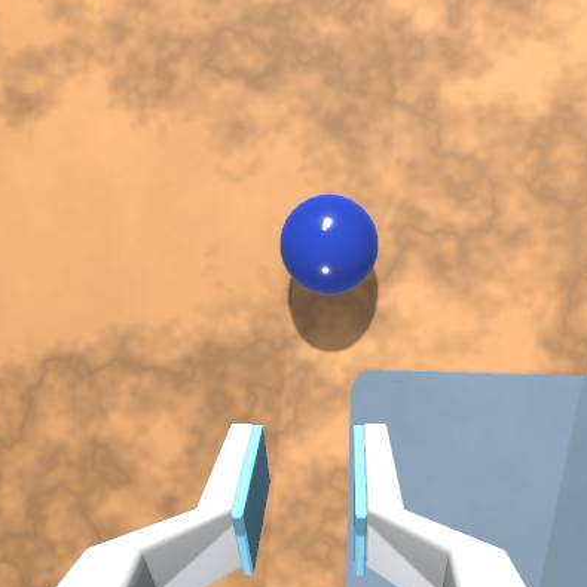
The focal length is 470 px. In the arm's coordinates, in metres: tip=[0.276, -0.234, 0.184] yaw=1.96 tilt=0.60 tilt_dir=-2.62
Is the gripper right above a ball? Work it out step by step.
Ball: pixel (329, 244)
Where the gripper would land if it went straight down: (346, 408)
Error right in the picture ~ -0.002 m
Error up in the picture ~ 0.068 m
Picture right, in the arm's axes = (cos(yaw), sin(yaw)) = (cos(1.96), sin(1.96)) = (-0.379, 0.925)
Picture up, in the arm's axes = (-sin(yaw), cos(yaw)) = (-0.925, -0.379)
Move = error right * picture right + error up * picture up = -0.002 * (-0.379, 0.925) + 0.068 * (-0.925, -0.379) = (-0.062, -0.028) m
Goal = tip + move = (0.276, -0.234) + (-0.062, -0.028) = (0.214, -0.262) m
Distance to move = sqrt((-0.062)**2 + (-0.028)**2) = 0.068 m
Lined up (within 0.02 m)? 0.068 >= 0.02, so no
